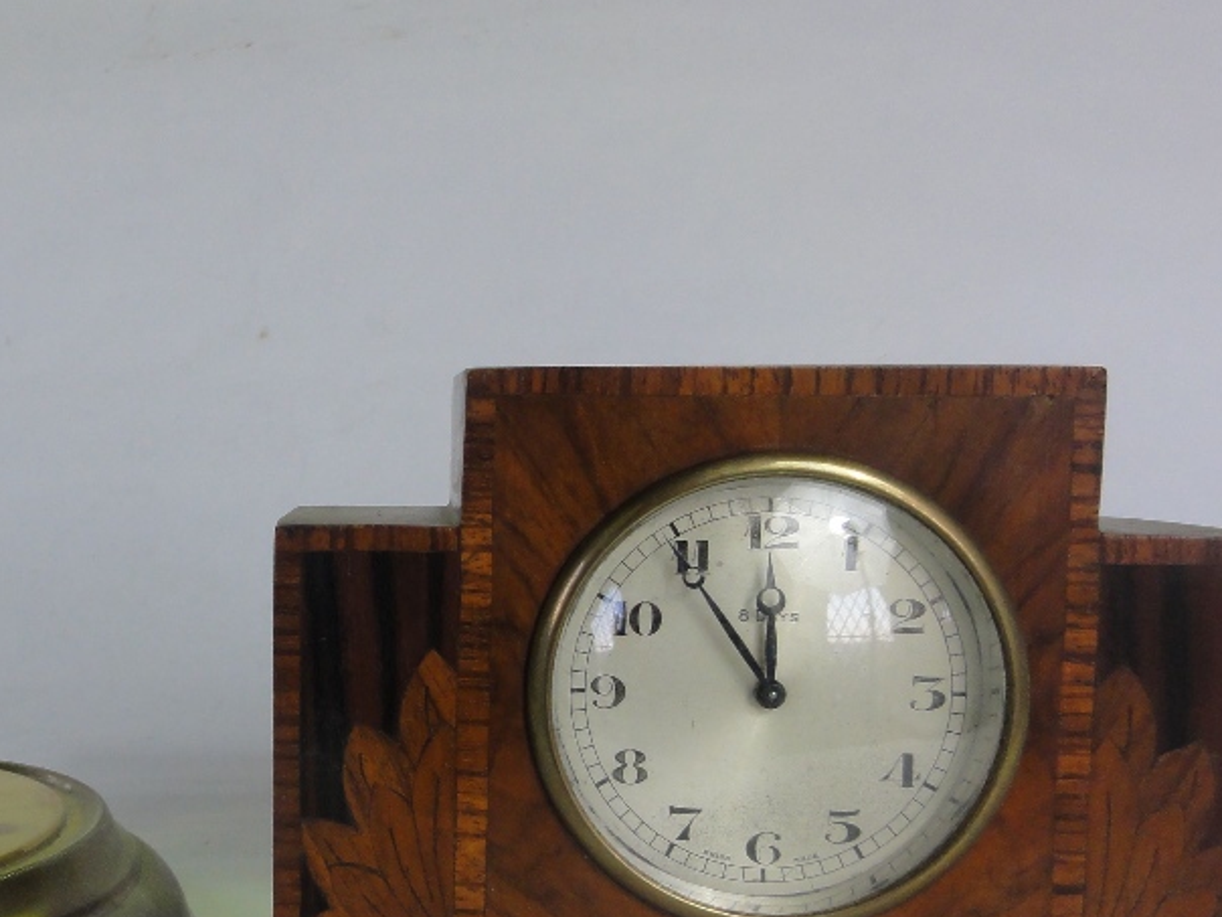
**Where along the depth axis is the white clock dial at (777, 693), counting from the camera? I need it in metres. Round it. Tell me briefly.**
I'd say 0.51 m.

